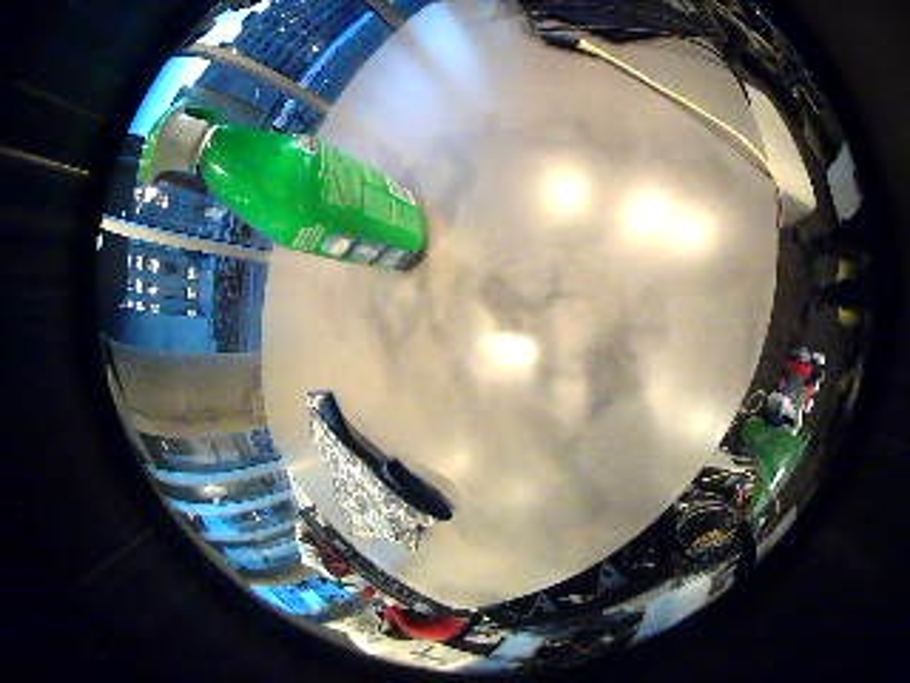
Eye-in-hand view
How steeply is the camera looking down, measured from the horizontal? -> 58°
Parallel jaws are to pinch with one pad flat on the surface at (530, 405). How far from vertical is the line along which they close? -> 0°
